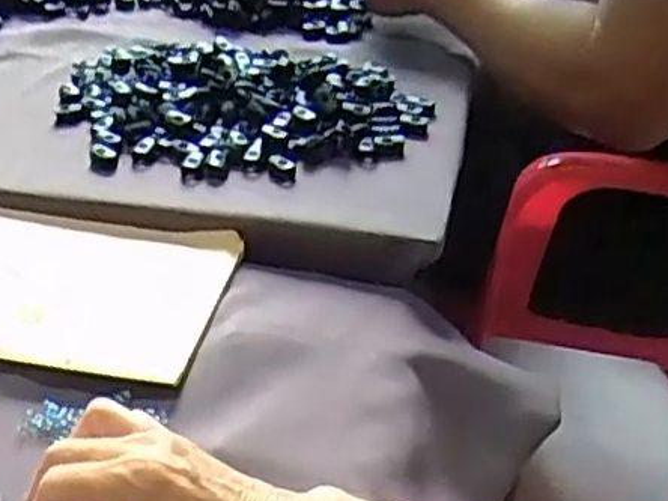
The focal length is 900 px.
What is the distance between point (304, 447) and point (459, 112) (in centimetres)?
37.5

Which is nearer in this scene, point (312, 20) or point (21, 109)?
point (21, 109)

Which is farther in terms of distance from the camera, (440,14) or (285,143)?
(440,14)

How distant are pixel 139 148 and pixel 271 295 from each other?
0.18 meters

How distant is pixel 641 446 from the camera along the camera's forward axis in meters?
1.18

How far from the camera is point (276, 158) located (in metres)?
0.65

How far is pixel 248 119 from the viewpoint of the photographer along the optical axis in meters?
0.68

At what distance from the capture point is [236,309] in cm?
53.5

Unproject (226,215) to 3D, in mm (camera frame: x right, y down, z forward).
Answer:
(-71, -23, 593)

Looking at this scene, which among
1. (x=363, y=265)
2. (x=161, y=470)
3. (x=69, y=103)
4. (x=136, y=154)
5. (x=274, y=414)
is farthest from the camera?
(x=69, y=103)

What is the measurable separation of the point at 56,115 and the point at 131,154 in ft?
0.32

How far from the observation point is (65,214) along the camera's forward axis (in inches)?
24.07

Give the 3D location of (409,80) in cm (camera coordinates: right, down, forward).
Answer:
(6.2, -14.0, 76.1)

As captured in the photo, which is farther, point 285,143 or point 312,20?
point 312,20

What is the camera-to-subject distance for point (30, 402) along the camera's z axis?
18.67 inches

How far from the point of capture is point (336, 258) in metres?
0.59

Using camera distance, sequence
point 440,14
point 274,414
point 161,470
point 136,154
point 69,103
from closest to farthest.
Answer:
point 161,470 → point 274,414 → point 136,154 → point 69,103 → point 440,14

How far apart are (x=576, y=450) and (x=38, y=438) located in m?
0.88

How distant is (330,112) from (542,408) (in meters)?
0.28

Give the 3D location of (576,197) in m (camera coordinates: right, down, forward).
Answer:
(0.202, -0.043, 0.774)

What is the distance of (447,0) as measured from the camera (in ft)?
2.61

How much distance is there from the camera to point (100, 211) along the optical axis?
2.001ft

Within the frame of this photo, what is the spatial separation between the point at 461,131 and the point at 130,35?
33.7cm
